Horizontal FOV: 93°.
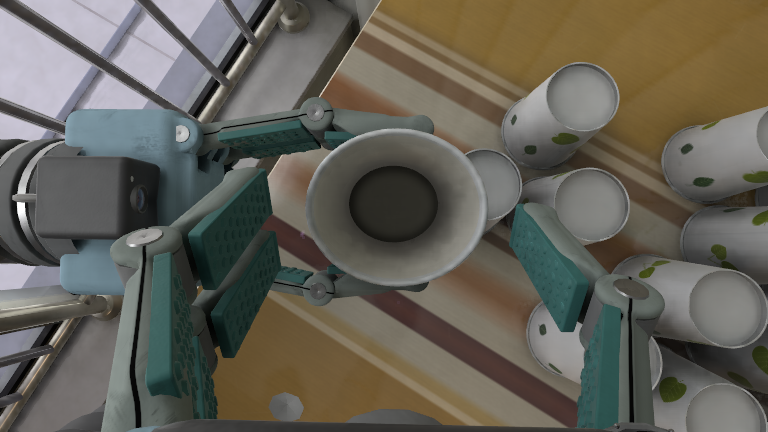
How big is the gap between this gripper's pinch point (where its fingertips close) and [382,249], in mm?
65

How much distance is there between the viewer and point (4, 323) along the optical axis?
603 mm

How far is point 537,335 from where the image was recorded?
30.6cm

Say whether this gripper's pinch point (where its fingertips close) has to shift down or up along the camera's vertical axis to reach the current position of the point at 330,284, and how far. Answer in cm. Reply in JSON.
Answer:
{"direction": "down", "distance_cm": 2.4}

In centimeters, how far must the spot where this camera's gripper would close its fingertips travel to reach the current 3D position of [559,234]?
5.5

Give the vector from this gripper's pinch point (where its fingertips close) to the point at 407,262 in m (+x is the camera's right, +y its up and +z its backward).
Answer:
(0.008, -0.014, -0.039)

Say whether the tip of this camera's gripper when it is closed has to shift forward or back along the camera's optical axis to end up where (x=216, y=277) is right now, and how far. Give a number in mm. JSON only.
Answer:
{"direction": "back", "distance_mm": 34}

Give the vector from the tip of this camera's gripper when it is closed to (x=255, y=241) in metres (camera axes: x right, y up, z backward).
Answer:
(-0.051, -0.002, -0.002)

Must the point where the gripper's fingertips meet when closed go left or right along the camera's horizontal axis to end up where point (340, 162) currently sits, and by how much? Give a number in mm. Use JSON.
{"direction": "left", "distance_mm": 22}

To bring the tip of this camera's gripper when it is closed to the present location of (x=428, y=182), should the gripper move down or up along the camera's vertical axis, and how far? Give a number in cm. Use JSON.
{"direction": "up", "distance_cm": 2.7}

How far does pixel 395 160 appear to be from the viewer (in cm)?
19.8

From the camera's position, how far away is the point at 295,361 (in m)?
0.33

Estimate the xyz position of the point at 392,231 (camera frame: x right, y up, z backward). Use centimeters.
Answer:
(0.5, -0.9, -21.7)

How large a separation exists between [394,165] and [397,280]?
87mm

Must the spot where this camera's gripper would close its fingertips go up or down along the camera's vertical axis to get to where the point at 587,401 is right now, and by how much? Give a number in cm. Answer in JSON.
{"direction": "down", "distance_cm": 2.8}

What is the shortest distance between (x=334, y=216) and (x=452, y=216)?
0.06m

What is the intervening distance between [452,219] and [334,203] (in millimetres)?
59

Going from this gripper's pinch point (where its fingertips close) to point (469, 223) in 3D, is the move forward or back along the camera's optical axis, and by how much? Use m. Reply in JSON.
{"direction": "forward", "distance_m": 0.024}

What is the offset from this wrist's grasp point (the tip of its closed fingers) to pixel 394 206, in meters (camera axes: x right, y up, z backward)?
(0.003, 0.013, -0.083)

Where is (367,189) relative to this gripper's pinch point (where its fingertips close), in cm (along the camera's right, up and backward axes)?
(-1.3, 2.3, -8.3)
